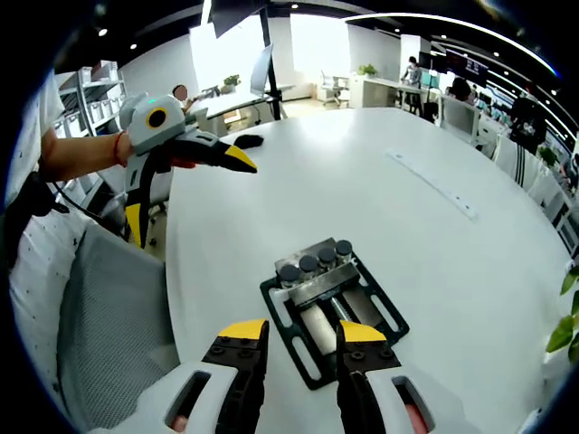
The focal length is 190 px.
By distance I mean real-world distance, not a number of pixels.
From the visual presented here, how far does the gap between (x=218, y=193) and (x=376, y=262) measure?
0.35m

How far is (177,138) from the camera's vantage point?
0.18 meters

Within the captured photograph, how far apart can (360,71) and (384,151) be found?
4244 mm

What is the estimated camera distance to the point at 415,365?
155 millimetres

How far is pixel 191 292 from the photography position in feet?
0.80

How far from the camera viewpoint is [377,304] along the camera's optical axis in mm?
216

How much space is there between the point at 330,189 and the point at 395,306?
248 millimetres

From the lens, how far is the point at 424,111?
2571 millimetres

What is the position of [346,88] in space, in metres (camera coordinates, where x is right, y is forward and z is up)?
(1.089, 3.289, 3.178)

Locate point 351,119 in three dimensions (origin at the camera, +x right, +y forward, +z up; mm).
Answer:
(220, 670, 457)

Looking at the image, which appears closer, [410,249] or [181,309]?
[181,309]

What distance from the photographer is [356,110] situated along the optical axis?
2.552 feet

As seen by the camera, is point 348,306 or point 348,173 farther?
point 348,173

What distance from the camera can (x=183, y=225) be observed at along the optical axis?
339 millimetres

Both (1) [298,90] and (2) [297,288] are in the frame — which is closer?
(2) [297,288]

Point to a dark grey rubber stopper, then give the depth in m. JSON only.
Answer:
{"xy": [308, 264], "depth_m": 0.192}

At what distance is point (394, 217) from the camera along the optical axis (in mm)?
310

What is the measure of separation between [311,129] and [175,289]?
0.61 m
